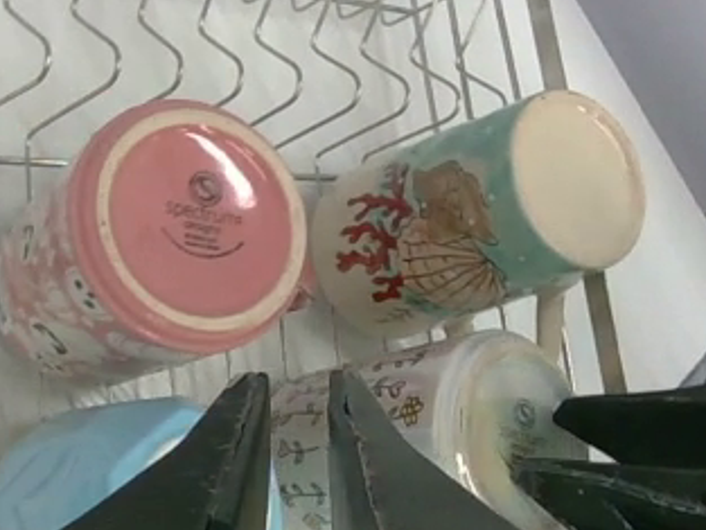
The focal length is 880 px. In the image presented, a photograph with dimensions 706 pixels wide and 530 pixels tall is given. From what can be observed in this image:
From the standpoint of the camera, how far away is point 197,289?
0.278 meters

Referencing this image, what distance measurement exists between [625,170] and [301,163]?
18.2cm

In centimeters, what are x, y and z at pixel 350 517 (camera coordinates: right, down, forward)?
(0.0, 2.6, 9.1)

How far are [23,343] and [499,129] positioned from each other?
204 millimetres

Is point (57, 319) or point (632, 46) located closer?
point (57, 319)

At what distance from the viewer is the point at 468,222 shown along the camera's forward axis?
357 mm

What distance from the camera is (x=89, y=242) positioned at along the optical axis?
26.2 cm

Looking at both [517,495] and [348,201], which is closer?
[517,495]

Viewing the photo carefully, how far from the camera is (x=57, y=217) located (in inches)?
10.73

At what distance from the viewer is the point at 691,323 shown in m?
0.640

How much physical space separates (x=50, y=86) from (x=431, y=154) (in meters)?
0.187

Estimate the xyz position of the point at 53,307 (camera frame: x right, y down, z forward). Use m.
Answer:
(-0.103, 0.015, 0.296)

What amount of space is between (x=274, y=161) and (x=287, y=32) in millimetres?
219

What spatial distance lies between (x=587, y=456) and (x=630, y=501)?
6.8 centimetres

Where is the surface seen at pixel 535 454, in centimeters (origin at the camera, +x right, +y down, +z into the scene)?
(6.9, 7.2, 34.0)

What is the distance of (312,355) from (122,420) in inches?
7.53

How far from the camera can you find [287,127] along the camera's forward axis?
19.18 inches

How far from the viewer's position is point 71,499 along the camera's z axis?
0.269 m

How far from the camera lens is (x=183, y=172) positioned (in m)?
0.287

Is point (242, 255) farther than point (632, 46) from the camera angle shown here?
No

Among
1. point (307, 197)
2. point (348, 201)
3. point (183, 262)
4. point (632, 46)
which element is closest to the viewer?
point (183, 262)

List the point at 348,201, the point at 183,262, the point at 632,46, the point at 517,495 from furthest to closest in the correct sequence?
the point at 632,46 > the point at 348,201 > the point at 517,495 > the point at 183,262

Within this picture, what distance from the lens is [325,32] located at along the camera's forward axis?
0.519 m
